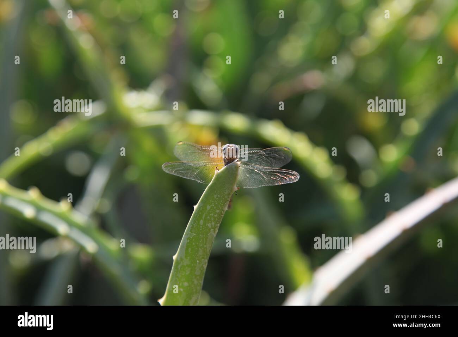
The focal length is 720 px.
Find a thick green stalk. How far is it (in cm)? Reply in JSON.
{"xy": [199, 239], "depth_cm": 33.9}
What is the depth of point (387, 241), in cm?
46.0
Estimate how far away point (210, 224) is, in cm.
33.5
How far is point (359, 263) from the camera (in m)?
0.458
